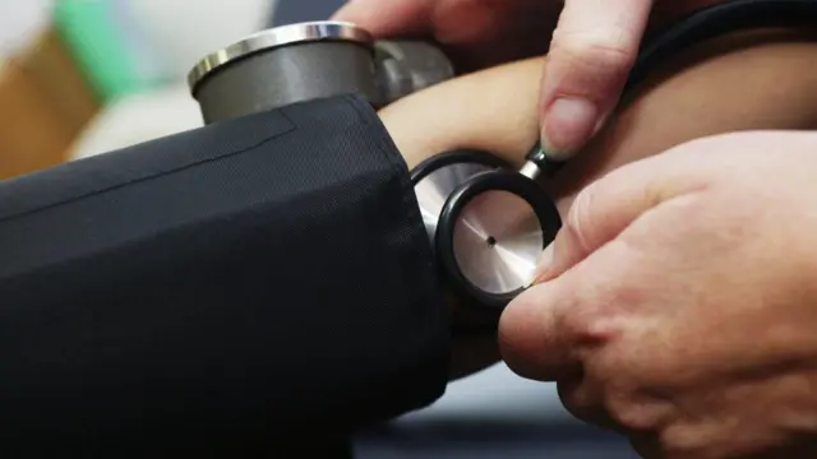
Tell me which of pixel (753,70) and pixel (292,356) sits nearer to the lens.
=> pixel (292,356)
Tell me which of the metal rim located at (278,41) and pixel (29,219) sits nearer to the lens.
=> pixel (29,219)
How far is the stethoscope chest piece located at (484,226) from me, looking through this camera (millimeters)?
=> 445
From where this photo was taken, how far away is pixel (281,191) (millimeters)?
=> 416
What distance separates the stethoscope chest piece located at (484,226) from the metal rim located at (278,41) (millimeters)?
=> 93
